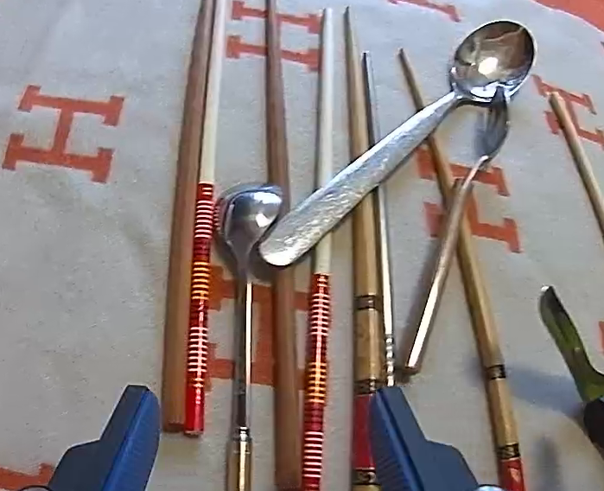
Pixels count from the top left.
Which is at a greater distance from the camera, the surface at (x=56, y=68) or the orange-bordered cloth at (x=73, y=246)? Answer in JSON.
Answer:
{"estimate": "surface at (x=56, y=68)"}
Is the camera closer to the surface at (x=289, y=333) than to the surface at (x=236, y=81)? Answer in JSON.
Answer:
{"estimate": true}
